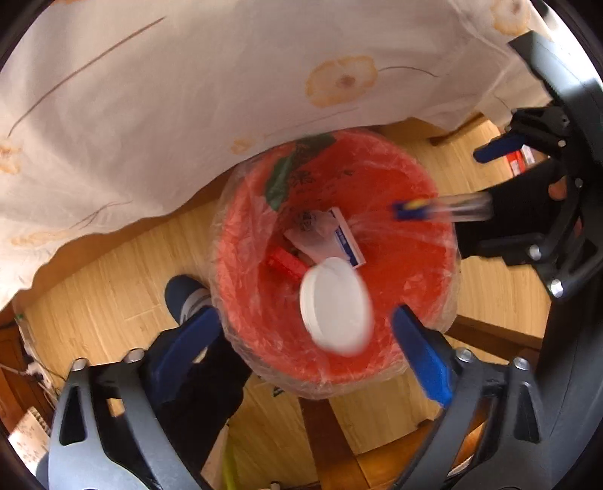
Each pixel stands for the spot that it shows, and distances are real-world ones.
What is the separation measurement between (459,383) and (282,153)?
0.236 metres

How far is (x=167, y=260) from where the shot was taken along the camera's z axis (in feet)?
1.596

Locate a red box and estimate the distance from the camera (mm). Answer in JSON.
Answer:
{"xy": [286, 264], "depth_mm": 398}

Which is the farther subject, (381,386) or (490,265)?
(490,265)

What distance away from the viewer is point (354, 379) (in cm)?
24.3

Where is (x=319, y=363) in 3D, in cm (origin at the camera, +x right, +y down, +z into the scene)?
(2.4, 14.2, 25.7)

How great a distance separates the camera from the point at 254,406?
19.59 inches

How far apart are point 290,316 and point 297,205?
0.186 meters

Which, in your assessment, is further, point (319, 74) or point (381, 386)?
point (381, 386)

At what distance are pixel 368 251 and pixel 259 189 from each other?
0.291 meters

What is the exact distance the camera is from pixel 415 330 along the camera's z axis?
3.42 inches

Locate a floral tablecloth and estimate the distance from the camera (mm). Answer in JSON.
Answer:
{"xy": [188, 94], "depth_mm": 96}

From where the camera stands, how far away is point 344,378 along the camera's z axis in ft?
0.798

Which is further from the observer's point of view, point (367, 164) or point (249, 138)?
point (367, 164)

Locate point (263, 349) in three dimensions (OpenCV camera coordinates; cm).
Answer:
(-3.9, 11.2, 23.4)

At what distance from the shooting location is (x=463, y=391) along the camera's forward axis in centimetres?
4.7

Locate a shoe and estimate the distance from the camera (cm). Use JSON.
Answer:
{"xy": [185, 297], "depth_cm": 43.8}

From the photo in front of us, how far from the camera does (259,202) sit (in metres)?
0.234

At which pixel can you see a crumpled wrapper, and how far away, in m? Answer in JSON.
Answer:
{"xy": [312, 230], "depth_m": 0.436}

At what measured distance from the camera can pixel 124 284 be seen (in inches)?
18.32

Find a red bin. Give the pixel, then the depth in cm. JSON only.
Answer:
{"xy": [396, 181], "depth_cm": 30.1}

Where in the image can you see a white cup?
(335,305)

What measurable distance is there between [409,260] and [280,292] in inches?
8.74
